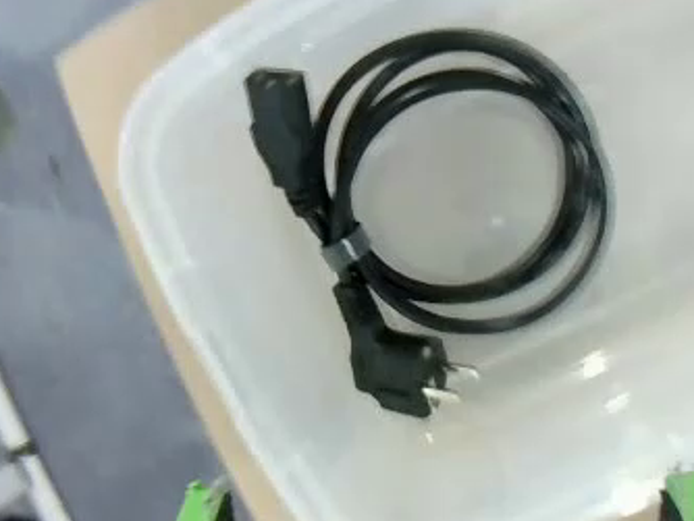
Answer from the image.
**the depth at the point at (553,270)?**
34.1 cm

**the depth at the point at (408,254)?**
35.2 cm

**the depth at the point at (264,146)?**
28.3 cm

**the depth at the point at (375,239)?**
35.3 cm

